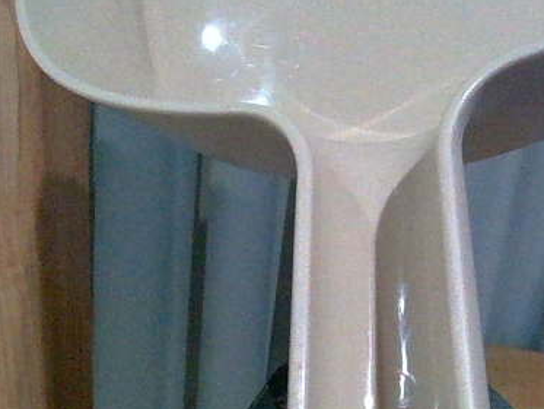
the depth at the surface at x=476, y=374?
70 mm
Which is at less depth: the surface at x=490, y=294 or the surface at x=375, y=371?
the surface at x=375, y=371
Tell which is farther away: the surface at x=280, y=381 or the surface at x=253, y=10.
the surface at x=253, y=10
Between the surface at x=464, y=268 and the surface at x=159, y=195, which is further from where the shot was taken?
the surface at x=159, y=195
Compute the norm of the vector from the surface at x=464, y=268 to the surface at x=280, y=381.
33 mm
